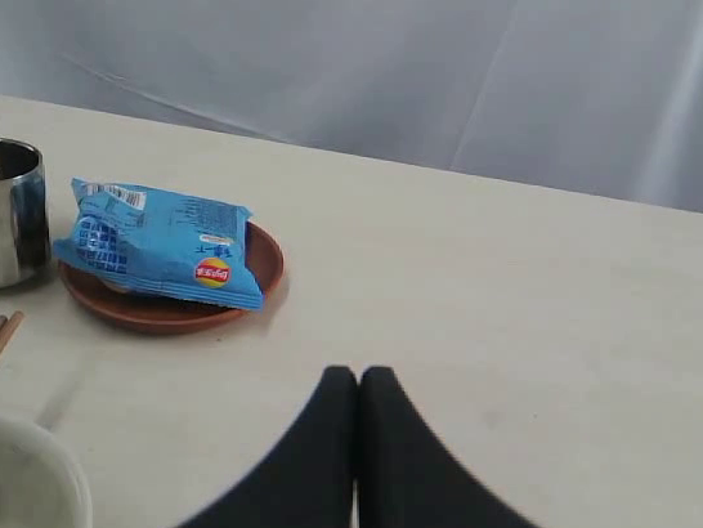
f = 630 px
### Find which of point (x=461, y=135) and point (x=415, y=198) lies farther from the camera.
Point (x=461, y=135).

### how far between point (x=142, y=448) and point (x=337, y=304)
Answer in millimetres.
178mm.

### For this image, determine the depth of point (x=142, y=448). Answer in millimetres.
327mm.

